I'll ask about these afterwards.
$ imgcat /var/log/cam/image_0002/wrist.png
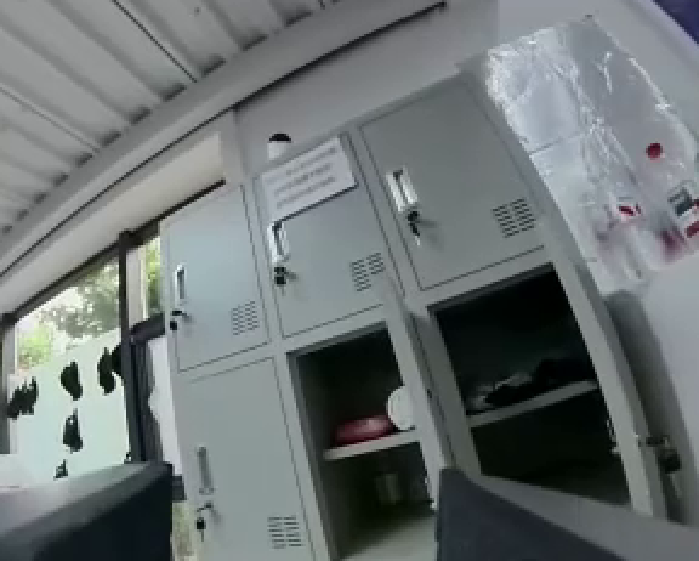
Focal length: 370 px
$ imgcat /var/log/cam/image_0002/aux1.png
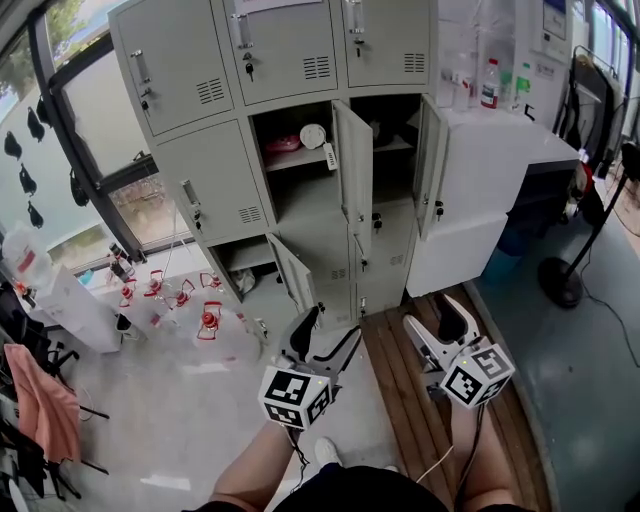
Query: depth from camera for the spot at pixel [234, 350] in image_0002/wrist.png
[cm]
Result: approx. 76.3 centimetres
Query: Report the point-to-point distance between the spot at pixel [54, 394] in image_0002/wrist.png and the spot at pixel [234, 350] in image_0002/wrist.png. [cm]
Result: approx. 223.3 centimetres
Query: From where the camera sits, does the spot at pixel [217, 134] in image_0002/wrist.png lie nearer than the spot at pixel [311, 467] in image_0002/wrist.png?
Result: no
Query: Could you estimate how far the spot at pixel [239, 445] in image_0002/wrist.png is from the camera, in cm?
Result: approx. 69.4 centimetres
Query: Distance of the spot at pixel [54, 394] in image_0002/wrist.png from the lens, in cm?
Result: approx. 198.3 centimetres
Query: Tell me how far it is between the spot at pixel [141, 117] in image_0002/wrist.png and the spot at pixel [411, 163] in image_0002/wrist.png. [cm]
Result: approx. 169.0 centimetres
